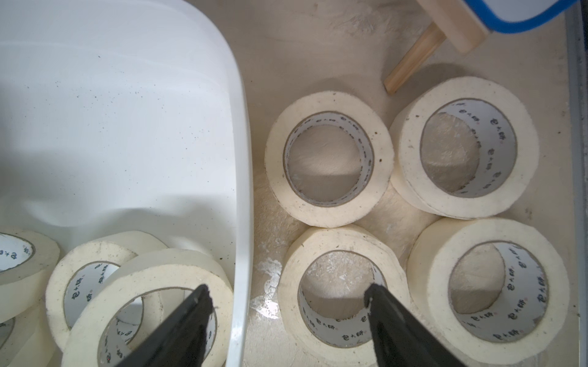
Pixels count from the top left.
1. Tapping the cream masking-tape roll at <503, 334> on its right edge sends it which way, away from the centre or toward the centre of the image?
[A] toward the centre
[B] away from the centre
[A] toward the centre
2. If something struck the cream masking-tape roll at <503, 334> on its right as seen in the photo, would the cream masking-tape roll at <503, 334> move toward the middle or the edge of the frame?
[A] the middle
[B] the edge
[A] the middle
